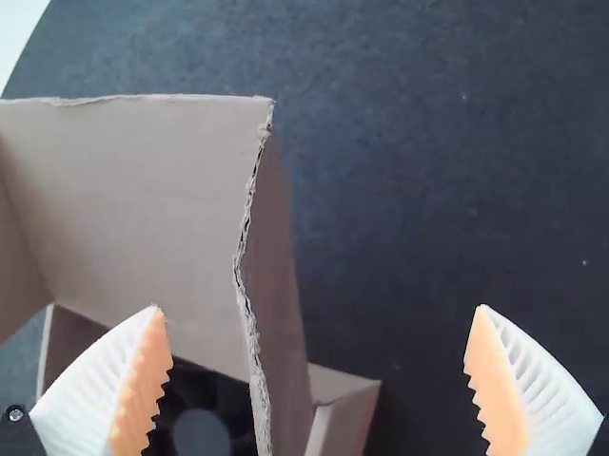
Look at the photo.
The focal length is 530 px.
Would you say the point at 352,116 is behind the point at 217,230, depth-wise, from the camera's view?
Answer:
yes
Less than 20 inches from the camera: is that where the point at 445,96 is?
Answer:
yes
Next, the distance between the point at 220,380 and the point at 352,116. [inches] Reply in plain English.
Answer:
The distance is about 7.1 inches.
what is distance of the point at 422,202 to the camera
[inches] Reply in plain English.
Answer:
Its depth is about 11.6 inches.
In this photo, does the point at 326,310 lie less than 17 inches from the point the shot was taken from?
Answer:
yes
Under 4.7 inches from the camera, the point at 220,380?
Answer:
no
